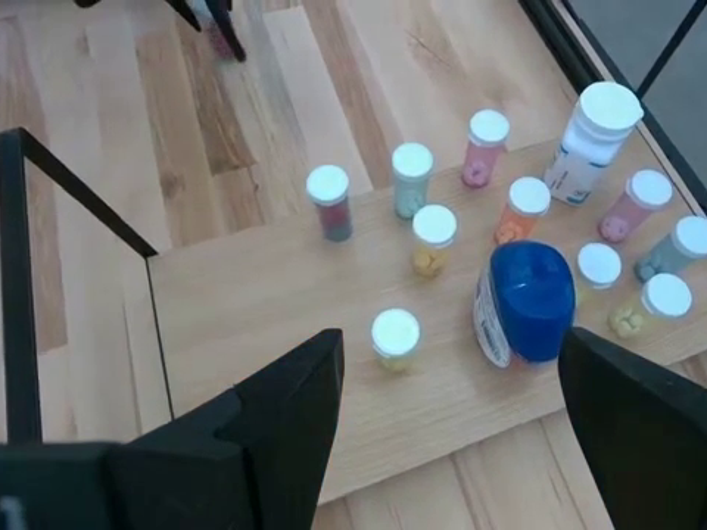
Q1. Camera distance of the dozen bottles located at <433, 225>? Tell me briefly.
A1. Maybe 29.3 centimetres.

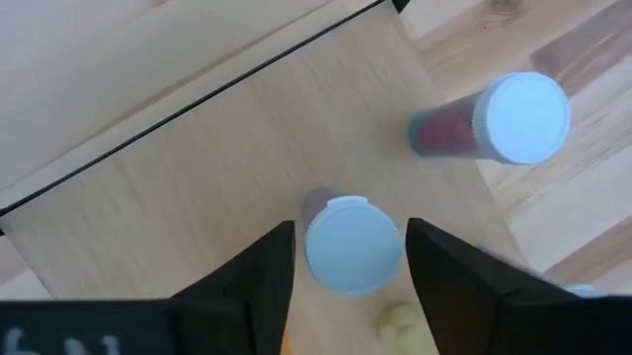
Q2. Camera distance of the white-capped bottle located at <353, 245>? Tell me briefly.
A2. Maybe 9.0 centimetres.

